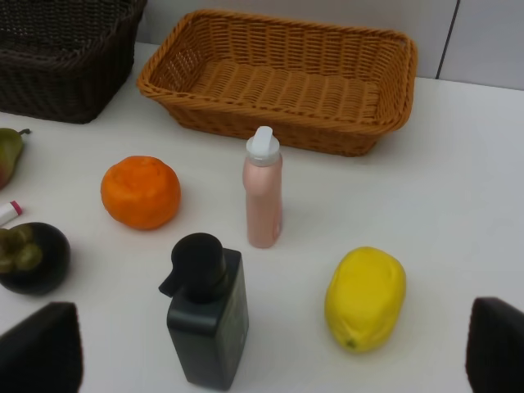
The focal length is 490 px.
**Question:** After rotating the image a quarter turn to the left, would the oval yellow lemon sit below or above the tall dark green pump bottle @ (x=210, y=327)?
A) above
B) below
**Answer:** A) above

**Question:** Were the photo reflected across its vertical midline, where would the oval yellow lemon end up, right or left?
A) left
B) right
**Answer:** A) left

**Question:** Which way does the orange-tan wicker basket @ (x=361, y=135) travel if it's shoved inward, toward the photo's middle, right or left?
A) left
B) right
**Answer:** A) left

